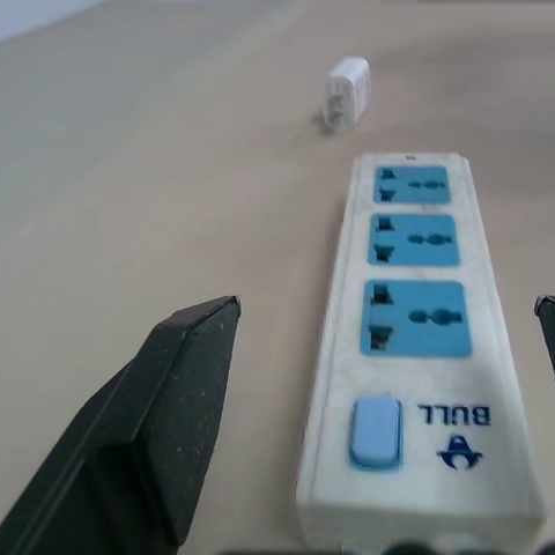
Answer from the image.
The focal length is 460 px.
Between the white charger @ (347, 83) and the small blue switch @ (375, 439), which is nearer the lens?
the small blue switch
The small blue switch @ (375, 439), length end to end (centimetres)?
1.7 cm
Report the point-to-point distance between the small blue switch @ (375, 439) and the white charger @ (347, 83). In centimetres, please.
25.5 cm
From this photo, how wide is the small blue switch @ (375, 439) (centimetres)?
1.2 cm
